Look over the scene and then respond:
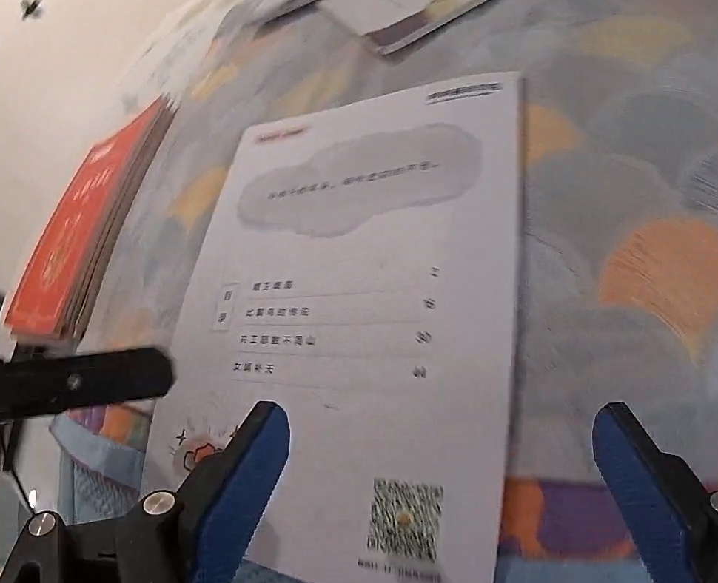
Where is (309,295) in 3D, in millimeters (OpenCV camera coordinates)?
(-22, 2, 199)

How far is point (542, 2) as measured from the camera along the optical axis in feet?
0.692

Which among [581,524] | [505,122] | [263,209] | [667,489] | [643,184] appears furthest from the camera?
[263,209]

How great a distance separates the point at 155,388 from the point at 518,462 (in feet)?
0.423

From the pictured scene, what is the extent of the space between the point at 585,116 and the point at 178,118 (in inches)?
13.62

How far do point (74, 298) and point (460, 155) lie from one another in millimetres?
302

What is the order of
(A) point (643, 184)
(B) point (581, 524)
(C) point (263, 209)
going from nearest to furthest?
(B) point (581, 524)
(A) point (643, 184)
(C) point (263, 209)

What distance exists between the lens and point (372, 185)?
0.684ft

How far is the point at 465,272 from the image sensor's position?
0.541ft

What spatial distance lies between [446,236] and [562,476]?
0.100 metres

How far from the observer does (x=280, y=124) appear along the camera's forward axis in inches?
10.79

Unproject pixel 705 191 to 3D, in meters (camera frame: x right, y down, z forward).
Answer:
(0.124, -0.037, 0.127)

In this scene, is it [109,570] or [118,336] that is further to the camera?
[118,336]

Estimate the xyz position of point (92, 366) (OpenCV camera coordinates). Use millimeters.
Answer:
(-95, 26, 139)

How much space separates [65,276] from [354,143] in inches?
10.57

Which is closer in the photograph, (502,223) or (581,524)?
(581,524)

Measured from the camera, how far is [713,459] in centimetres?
9.6

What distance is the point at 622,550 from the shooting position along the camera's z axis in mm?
100

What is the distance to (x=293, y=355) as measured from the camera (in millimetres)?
190

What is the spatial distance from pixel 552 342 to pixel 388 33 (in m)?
0.228

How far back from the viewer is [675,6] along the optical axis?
0.538ft

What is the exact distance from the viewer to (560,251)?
14.9 cm
